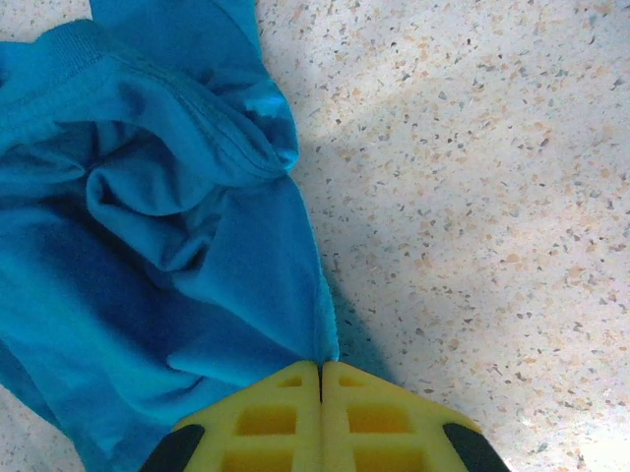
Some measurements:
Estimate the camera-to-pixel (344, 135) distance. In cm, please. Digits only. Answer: 16.9
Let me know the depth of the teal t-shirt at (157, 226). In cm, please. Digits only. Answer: 18.2
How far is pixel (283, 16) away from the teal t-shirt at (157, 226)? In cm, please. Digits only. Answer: 11.5
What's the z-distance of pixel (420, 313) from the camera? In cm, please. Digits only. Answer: 15.9
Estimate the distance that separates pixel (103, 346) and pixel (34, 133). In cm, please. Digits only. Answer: 10.3
